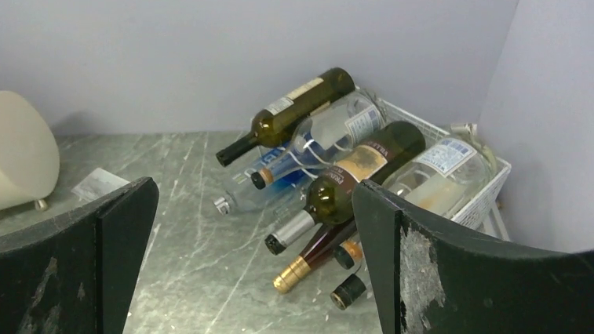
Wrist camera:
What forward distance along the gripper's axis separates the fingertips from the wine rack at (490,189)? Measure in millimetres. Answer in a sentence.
Ignoring sideways offset, the wine rack at (490,189) is ahead of the fingertips along the tool axis by 172 mm.

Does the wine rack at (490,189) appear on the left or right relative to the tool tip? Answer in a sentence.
Measured against the claw, the wine rack at (490,189) lies right.

